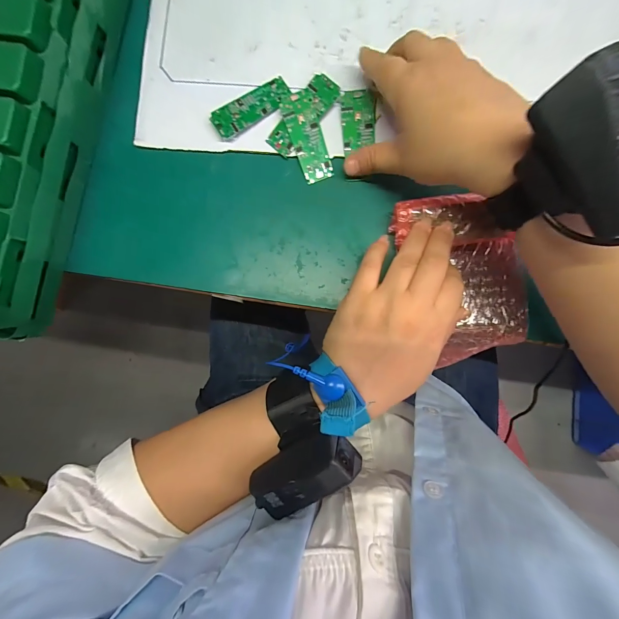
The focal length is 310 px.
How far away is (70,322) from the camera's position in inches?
42.54

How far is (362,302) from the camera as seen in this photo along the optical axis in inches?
8.32

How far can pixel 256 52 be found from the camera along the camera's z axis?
275mm

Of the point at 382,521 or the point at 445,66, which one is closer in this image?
the point at 382,521

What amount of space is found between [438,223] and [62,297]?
3.742ft

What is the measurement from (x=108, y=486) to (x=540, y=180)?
32.7cm

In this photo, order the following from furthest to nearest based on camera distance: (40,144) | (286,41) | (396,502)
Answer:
(286,41)
(40,144)
(396,502)

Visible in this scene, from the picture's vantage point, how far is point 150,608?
0.16 metres

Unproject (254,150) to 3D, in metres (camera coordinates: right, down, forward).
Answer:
(-0.048, -0.141, 0.273)

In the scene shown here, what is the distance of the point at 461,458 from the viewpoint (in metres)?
0.21

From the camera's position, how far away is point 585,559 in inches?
5.47

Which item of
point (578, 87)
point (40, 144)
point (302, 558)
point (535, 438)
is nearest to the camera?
point (578, 87)

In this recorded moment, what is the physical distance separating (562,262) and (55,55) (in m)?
0.37

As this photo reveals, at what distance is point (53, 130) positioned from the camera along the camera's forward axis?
23.6 centimetres

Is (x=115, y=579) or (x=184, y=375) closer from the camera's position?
(x=115, y=579)

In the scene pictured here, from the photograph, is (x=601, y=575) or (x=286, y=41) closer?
(x=601, y=575)

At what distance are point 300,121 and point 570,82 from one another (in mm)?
192

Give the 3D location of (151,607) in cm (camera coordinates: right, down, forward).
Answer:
(-8.4, 15.8, 16.3)

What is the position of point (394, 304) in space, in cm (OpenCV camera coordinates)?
(5.6, -0.3, 20.2)

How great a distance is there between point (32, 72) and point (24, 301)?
0.565 ft

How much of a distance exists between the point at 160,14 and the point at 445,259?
13.25 inches

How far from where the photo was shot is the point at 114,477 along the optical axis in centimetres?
22.4

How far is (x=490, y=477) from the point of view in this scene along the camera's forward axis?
0.625ft
